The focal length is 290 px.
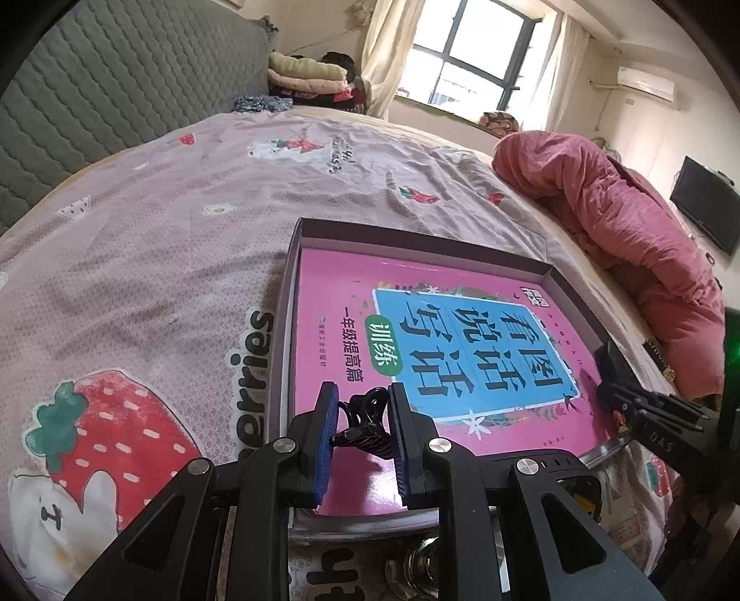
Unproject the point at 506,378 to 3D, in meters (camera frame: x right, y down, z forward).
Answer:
(0.102, 0.044, 0.185)

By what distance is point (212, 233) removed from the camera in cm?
22.7

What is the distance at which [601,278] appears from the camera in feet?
1.692

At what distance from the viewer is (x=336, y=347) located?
175 millimetres

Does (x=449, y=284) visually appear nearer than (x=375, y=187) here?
Yes

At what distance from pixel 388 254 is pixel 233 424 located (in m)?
0.197

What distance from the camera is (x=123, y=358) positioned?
12.5cm

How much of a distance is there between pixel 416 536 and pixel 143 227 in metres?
0.321

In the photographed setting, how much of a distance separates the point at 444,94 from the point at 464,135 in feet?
2.745

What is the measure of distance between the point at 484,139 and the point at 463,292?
9.990ft

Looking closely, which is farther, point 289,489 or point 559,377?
point 559,377

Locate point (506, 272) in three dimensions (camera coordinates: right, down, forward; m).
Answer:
(0.162, -0.051, 0.296)

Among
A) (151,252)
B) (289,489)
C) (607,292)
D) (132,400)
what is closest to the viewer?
(289,489)

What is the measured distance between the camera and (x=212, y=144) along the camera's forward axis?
414 mm

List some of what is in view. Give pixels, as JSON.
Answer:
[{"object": "rumpled rose-pink quilt", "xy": [620, 230]}, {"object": "grey quilted headboard", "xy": [115, 83]}]

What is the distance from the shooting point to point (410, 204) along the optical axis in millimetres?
397

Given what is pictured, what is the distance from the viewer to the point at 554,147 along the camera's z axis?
0.650 metres

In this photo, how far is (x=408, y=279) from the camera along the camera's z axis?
247mm
